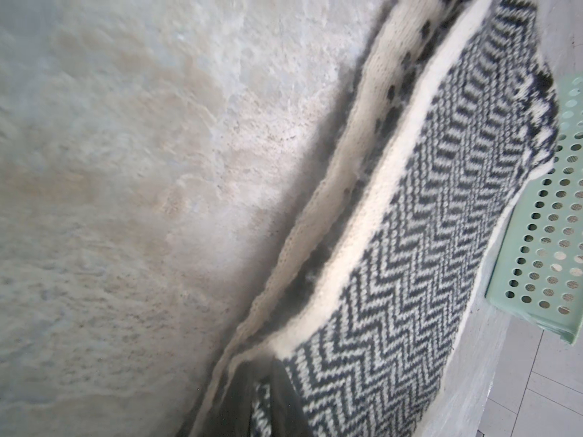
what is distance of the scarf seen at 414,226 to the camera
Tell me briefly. Approximately 136 millimeters.
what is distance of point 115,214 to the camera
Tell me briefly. Approximately 64 millimeters.
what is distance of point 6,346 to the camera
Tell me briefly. Approximately 52 millimeters.
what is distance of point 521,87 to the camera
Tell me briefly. Approximately 190 millimeters.
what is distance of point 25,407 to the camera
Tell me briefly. Approximately 56 millimeters.
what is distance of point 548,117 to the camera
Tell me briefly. Approximately 226 millimeters.
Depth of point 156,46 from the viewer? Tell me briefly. Roughly 65 millimeters.
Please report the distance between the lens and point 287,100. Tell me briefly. Roughly 96 millimeters from the viewpoint.
